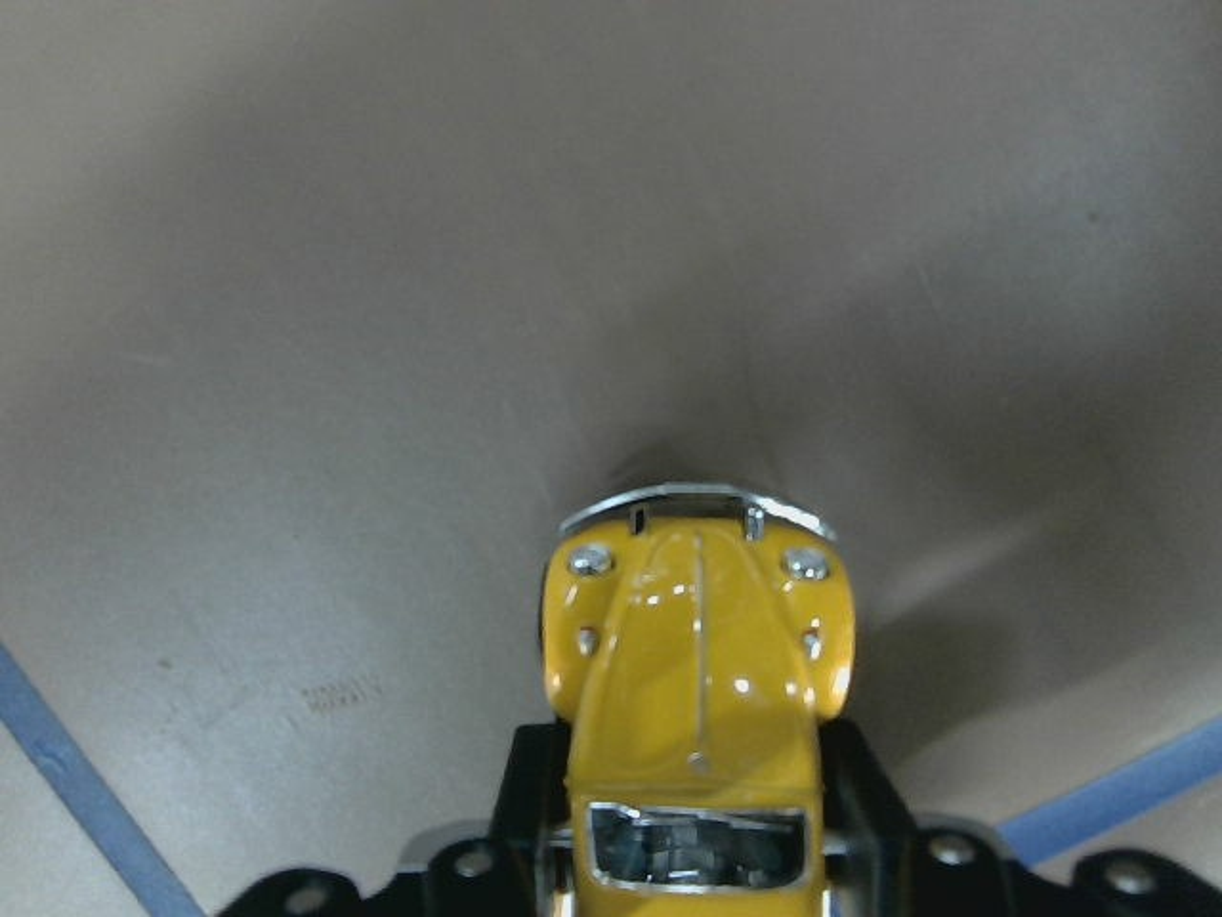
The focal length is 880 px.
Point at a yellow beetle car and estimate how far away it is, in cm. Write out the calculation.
Location: (697, 600)
Opposite edges: (550, 700), (842, 700)
Span in pixels = 842 - 550 = 292 px
Real span ~ 4.6 cm
Depth = focal length * real span / span in pixels = 880 * 4.6 / 292 = 13.9 cm
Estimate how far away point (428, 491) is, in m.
0.154
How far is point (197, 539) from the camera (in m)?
0.159
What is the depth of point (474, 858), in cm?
11.2
